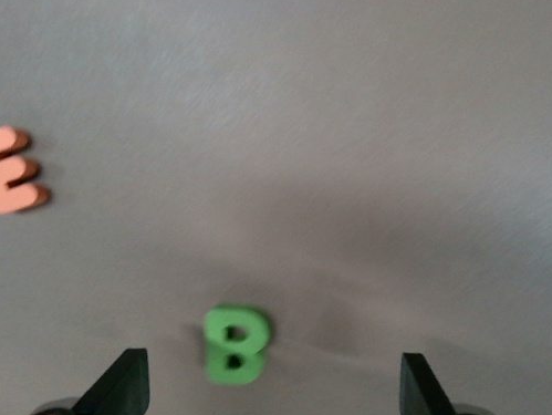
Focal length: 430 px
**Could you estimate how far pixel (236, 192) is from the camera, in inches? Use a full sentence.**
Pixel (236, 192) is at a depth of 7 inches.

**Judge whether pixel (507, 236) lies more than 10 inches away from the camera. (yes/no)**
No

**depth of pixel (428, 247)
Give it in inches. Use a full sentence.**
The camera depth at pixel (428, 247) is 7 inches.

**how far away is pixel (422, 282) from the camera in this shot
Give it in inches. Use a full sentence.**
In camera coordinates, pixel (422, 282) has a depth of 7 inches.

**Estimate the camera's range to pixel (256, 405). Give it in inches. Use a full sentence.**
The distance between the camera and pixel (256, 405) comes out to 7 inches.

**From this vantage point, how far off is pixel (195, 167), in inches? Use a full sentence.**
Seen from the camera, pixel (195, 167) lies at a depth of 7 inches.

**the depth at pixel (298, 237), in inches? Use a full sentence.**
The distance from the camera to pixel (298, 237) is 7 inches.

